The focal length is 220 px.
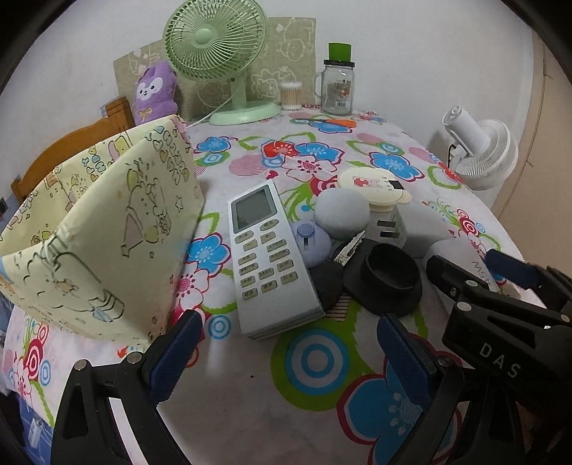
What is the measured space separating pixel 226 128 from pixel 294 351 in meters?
0.42

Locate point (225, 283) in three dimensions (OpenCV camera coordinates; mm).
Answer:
(-43, 23, 147)

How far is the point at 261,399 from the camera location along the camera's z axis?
0.320ft

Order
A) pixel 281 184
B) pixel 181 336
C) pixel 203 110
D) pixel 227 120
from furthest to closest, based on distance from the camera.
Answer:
pixel 203 110
pixel 227 120
pixel 281 184
pixel 181 336

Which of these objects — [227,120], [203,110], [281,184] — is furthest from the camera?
[203,110]

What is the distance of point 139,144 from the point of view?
9.8cm

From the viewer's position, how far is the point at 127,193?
3.35 inches

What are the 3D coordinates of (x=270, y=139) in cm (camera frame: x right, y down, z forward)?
(-2.9, -17.5, 31.7)

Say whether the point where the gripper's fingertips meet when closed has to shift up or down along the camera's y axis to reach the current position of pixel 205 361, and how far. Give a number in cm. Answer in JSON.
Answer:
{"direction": "down", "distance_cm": 3.1}

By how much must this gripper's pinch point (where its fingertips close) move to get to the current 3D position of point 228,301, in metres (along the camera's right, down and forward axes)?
(-0.039, -0.001, 0.008)

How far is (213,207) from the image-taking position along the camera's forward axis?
8.13 inches

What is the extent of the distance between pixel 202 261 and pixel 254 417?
116 millimetres

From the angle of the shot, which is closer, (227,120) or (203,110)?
(227,120)

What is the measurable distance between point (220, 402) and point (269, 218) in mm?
121

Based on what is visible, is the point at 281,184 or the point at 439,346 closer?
the point at 439,346

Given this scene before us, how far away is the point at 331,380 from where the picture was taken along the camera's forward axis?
0.340 ft

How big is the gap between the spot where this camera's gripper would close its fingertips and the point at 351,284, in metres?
0.04

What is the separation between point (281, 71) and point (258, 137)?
324 millimetres

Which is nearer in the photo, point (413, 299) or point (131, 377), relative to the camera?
point (131, 377)

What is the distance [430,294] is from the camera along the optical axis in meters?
0.14

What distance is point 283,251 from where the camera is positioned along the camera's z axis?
0.414ft

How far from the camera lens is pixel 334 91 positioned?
391 millimetres

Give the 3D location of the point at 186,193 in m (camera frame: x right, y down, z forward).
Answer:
(-0.084, -0.047, 0.164)

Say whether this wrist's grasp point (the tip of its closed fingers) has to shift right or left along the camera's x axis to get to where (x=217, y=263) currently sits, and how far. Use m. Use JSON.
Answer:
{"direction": "left", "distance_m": 0.053}

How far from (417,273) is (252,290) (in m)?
0.11

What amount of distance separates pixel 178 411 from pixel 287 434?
62 mm

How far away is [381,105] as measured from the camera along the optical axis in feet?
1.73
